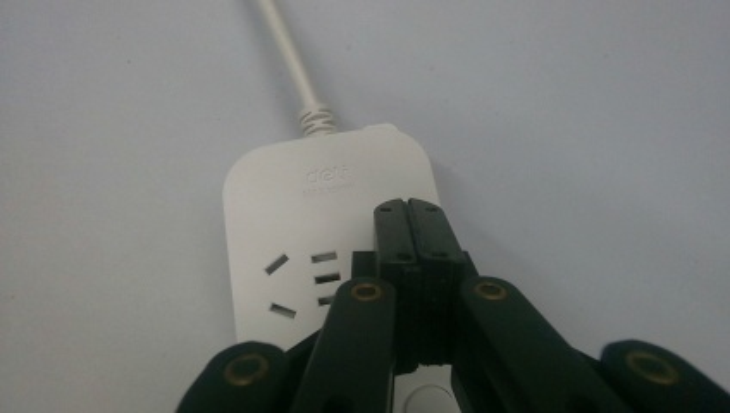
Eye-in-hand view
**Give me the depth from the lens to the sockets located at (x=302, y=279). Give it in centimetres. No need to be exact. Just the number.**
11

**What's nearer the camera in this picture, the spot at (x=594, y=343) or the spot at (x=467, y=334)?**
spot at (x=467, y=334)

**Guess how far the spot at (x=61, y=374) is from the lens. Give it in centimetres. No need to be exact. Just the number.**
13

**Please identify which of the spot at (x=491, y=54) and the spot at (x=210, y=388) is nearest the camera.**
spot at (x=210, y=388)

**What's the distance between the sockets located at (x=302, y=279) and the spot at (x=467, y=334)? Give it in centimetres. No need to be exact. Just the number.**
6

